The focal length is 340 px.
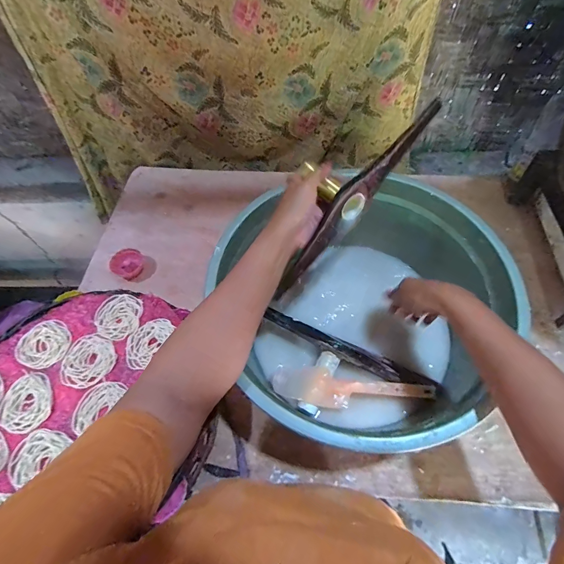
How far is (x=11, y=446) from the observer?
0.468 meters

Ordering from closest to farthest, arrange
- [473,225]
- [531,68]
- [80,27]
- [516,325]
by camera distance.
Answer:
[516,325], [473,225], [80,27], [531,68]

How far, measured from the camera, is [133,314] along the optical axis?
553 mm

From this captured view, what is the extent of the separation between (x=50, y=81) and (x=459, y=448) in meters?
1.035

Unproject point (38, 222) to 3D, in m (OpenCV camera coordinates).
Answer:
(-0.783, -0.195, 1.123)

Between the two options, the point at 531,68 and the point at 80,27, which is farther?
the point at 531,68

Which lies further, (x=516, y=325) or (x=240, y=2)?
(x=240, y=2)

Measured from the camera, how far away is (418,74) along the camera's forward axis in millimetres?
720

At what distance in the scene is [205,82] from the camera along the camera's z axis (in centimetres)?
71.3

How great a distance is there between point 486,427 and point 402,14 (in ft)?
2.417

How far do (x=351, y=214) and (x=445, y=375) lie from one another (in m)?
0.305

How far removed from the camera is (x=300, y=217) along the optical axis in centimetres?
41.8

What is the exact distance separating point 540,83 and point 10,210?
5.002ft

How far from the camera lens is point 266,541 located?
0.275 meters

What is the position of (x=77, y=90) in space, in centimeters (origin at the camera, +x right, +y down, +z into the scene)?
(-44.0, -41.5, 73.5)

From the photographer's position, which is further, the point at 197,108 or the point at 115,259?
the point at 197,108

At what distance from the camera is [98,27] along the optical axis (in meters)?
0.627

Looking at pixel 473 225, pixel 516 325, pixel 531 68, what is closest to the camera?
pixel 516 325

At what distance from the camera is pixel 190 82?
2.346ft

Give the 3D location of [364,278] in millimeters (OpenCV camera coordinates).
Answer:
(158, -8, 649)

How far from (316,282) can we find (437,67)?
600mm

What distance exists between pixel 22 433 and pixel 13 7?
73.7 centimetres

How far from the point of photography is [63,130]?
0.810m
